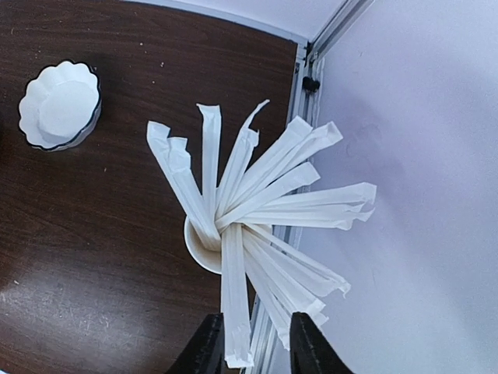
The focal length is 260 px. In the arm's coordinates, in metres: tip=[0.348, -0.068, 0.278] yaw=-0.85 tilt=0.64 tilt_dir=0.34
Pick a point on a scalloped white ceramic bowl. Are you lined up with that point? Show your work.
Scalloped white ceramic bowl: pixel (59, 108)
Where the gripper would land if it went straight down: (212, 270)
Error right in the picture ≈ -0.235 m
Error up in the picture ≈ 0.212 m
Picture right, in the arm's axes = (cos(yaw), sin(yaw)) = (cos(-0.85), sin(-0.85)) = (0.660, -0.751)
Picture up, in the arm's axes = (-sin(yaw), cos(yaw)) = (0.751, 0.660)
Move = error right × picture right + error up × picture up = -0.235 × (0.660, -0.751) + 0.212 × (0.751, 0.660) = (0.004, 0.316) m
Target = tip + move = (0.348, -0.068) + (0.004, 0.316) = (0.352, 0.248) m
Distance to move = √(0.004² + 0.316²) = 0.316 m
Lined up (within 0.02 m)? 0.316 ≥ 0.02, so no
